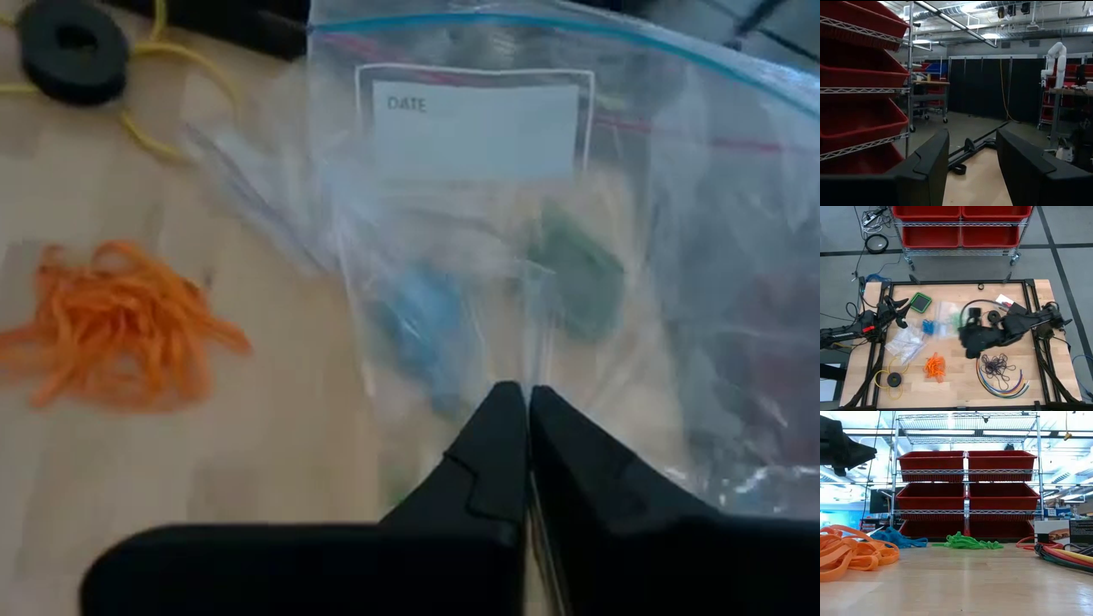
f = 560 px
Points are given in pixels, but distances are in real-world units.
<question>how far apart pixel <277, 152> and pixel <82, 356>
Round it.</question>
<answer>about 23 centimeters</answer>
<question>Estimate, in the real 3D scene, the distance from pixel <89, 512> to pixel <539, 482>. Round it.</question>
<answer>about 35 centimeters</answer>
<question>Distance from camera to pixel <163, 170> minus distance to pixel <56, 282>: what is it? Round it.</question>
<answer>about 7 centimeters</answer>
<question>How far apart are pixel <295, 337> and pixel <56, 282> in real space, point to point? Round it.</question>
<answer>about 16 centimeters</answer>
